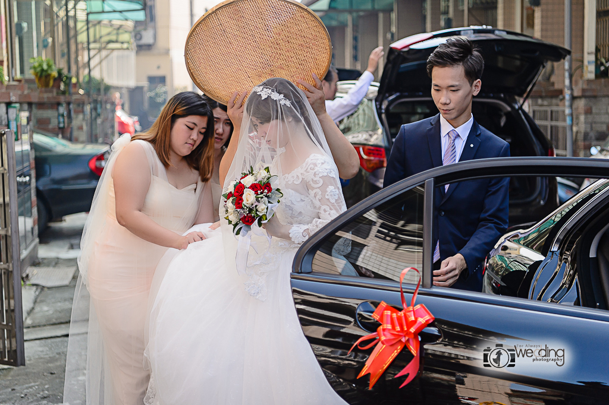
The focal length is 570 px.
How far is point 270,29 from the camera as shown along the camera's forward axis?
8.70ft

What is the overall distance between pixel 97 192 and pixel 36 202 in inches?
157

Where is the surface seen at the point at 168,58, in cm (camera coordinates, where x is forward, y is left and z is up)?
(2947, 700, 743)

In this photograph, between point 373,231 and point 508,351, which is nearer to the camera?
point 508,351

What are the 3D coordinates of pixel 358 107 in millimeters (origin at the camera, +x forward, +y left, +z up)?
(5398, -513, 895)

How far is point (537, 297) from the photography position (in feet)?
7.67

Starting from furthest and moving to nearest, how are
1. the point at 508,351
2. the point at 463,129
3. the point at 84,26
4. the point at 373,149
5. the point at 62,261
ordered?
the point at 84,26 → the point at 62,261 → the point at 373,149 → the point at 463,129 → the point at 508,351

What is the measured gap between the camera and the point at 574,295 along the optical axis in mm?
2227

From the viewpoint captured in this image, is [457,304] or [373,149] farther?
[373,149]

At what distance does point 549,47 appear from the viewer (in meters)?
4.13

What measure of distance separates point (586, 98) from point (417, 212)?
9182mm

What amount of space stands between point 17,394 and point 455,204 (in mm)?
2707

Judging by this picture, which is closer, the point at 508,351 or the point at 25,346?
the point at 508,351

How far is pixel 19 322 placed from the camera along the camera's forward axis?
361 cm

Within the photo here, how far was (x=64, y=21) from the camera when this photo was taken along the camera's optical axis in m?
15.9

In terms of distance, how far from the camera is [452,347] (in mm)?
1663

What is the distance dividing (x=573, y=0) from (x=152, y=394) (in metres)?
12.8

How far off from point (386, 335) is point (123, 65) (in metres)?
26.1

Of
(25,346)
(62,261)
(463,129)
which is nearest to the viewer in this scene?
(463,129)

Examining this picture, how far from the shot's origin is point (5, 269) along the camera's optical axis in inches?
142

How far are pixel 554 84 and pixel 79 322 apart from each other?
11252mm

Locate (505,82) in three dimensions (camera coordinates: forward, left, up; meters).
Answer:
(4.71, -1.66, 0.99)

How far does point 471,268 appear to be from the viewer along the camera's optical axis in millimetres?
2273
